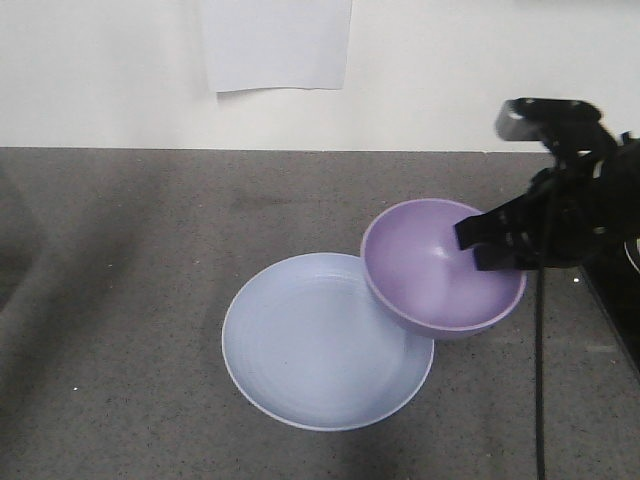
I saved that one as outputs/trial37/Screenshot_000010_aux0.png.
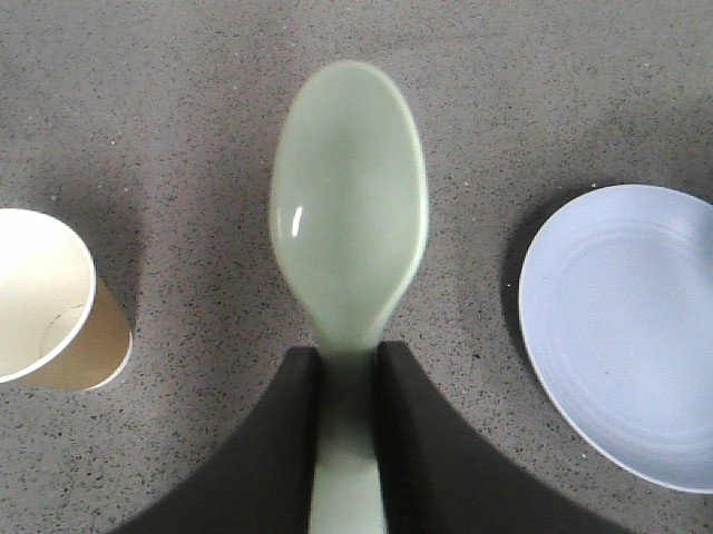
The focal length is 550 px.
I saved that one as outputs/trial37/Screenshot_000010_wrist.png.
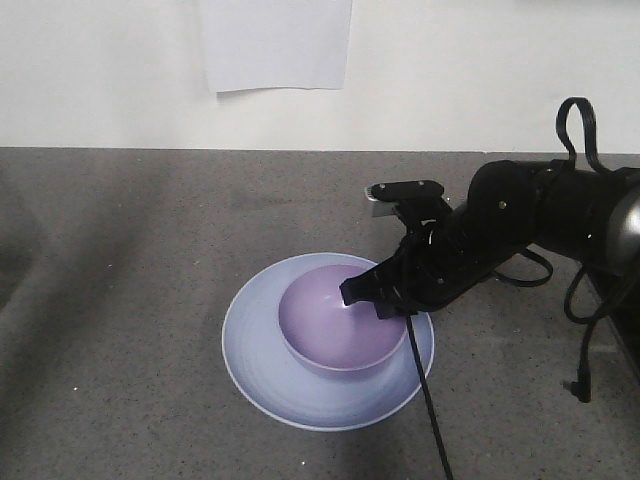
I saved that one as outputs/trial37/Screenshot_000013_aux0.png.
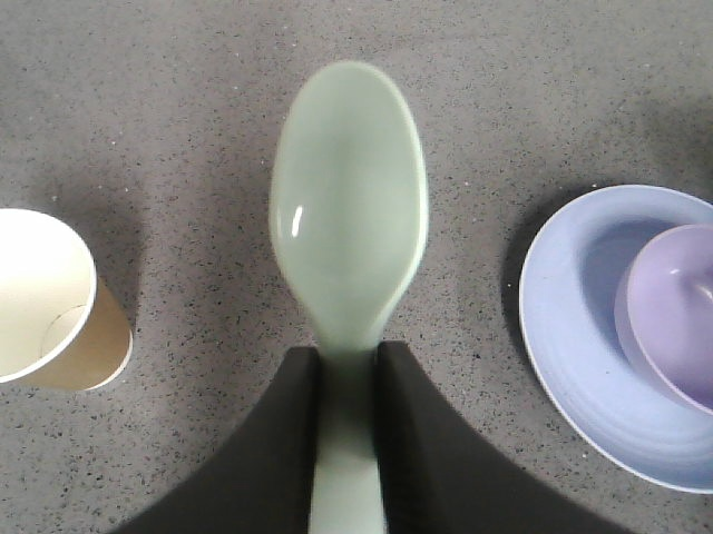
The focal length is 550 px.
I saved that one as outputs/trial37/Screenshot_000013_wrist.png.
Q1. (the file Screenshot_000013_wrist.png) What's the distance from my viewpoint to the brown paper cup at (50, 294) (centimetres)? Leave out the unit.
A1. 35.4

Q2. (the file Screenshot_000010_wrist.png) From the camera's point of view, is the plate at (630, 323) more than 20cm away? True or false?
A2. true

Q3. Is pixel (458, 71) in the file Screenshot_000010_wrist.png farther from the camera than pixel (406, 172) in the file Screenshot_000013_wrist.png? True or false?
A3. true

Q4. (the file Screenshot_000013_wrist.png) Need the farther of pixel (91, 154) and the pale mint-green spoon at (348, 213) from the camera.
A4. pixel (91, 154)

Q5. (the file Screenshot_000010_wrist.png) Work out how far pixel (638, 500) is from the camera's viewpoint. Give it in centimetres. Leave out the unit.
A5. 36.9

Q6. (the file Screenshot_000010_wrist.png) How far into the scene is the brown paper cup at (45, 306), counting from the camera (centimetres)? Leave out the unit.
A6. 36.1

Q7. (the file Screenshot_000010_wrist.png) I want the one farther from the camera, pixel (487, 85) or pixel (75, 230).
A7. pixel (487, 85)

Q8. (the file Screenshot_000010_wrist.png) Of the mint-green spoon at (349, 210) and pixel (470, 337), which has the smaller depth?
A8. mint-green spoon at (349, 210)

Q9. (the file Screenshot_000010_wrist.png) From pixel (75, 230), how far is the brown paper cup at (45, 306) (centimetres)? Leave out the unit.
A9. 7.4

